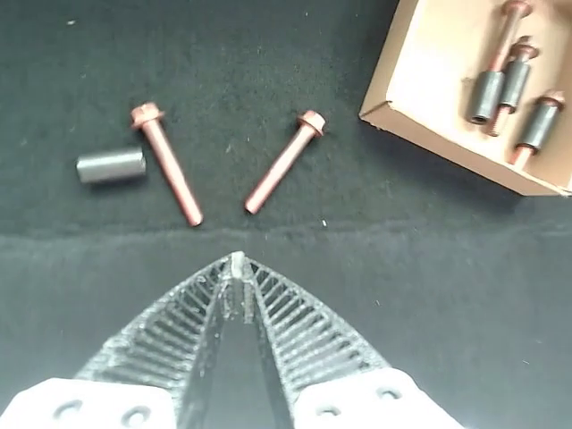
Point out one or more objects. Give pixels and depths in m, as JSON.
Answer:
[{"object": "short grey metal sleeve", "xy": [112, 166], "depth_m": 0.217}, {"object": "long copper-coloured flanged bolt", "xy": [167, 163], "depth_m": 0.221}]

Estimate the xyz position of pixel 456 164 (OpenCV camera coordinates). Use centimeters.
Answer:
(11.9, -2.9, 27.1)

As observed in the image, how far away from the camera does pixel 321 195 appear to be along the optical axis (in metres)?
0.25

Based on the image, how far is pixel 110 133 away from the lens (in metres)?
0.23

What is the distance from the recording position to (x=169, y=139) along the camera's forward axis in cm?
23.1

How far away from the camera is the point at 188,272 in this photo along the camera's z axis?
232mm

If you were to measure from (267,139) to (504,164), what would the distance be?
136 millimetres

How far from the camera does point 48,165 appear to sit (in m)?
0.22

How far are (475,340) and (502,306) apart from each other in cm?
3.1

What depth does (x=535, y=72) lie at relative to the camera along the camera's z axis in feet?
0.92

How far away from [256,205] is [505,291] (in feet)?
0.60

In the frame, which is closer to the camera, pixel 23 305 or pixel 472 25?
pixel 23 305

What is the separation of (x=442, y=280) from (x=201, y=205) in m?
0.16

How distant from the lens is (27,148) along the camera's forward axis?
217mm

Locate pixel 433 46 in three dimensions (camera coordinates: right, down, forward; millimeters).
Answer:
(100, -105, 264)

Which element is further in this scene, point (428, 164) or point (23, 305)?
point (428, 164)

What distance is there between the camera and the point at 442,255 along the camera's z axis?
0.884 feet
